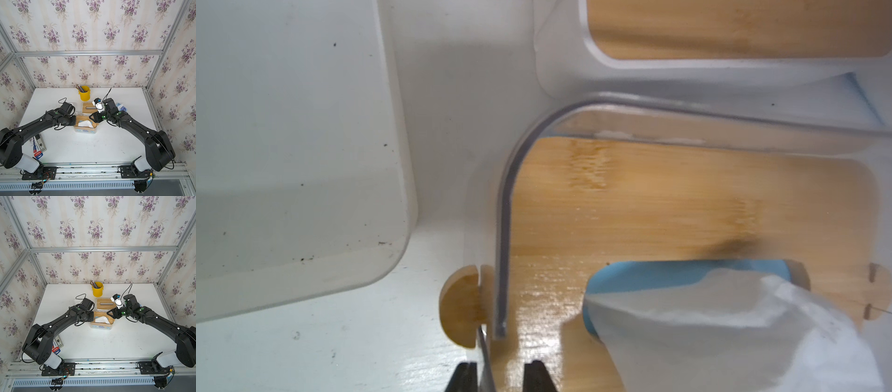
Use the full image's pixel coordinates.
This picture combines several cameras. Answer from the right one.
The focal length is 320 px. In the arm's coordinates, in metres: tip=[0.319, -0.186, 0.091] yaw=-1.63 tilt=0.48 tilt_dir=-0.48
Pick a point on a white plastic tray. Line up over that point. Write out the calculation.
White plastic tray: pixel (229, 115)
Spot straight below the gripper: (495, 356)
Gap right in the image ~ -0.114 m
Gap up in the image ~ 0.084 m
Image right, in the arm's axes = (cos(yaw), sin(yaw)) = (cos(-1.63), sin(-1.63)) = (-0.059, -0.998)
Image up, in the arm's axes = (-sin(yaw), cos(yaw)) = (0.998, -0.059)
Move = gap right * image right + gap up * image up = -0.114 * (-0.059, -0.998) + 0.084 * (0.998, -0.059) = (0.091, 0.109) m
Goal = tip + move = (0.319, -0.186) + (0.091, 0.109) = (0.410, -0.077) m
Distance to move = sqrt(0.091**2 + 0.109**2) = 0.142 m
Already lined up (within 0.02 m)? 0.142 >= 0.02, so no
